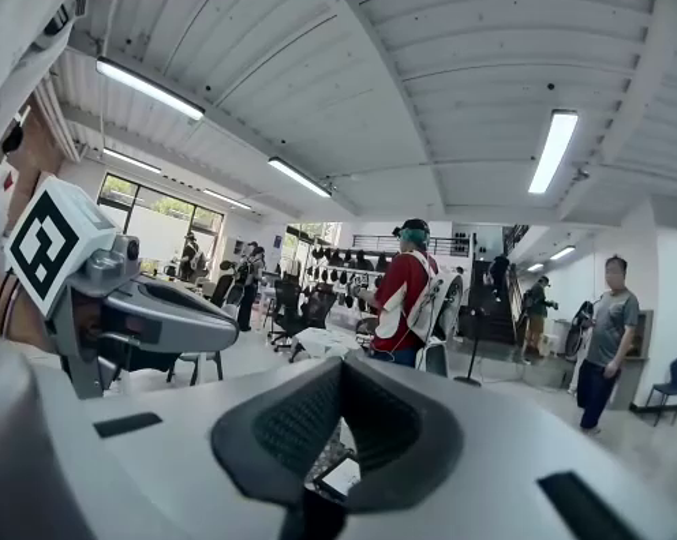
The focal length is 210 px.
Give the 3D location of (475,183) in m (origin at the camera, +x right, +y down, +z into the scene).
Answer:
(1.950, -1.216, 2.413)

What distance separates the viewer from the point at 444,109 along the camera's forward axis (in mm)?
1423

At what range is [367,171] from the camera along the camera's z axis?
111.29 inches

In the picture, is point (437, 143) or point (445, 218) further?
point (445, 218)

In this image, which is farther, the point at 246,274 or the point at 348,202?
the point at 348,202

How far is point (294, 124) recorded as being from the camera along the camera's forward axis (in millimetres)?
2047

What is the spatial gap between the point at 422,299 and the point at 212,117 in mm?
2780

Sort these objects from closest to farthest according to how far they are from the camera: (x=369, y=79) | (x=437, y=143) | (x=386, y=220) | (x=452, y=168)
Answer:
(x=369, y=79), (x=437, y=143), (x=452, y=168), (x=386, y=220)

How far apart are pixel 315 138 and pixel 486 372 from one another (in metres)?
4.175

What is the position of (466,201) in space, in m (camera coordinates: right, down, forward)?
(2.162, -1.151, 2.992)

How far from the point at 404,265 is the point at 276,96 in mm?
2060

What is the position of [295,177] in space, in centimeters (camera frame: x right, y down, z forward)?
(-60.8, -128.2, 266.0)

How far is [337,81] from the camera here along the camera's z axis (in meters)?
1.375

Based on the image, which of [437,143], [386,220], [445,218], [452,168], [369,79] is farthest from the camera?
[386,220]

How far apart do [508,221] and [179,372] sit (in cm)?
481.6

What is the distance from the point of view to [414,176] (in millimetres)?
2699

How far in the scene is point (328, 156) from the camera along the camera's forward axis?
2.620m

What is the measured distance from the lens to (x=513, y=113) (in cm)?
114.7

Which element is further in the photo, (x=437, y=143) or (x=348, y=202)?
(x=348, y=202)

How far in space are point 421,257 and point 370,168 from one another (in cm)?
209.1

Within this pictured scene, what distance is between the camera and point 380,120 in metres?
1.774

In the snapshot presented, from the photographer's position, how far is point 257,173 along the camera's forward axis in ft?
11.293

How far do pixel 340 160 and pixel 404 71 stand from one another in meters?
1.605
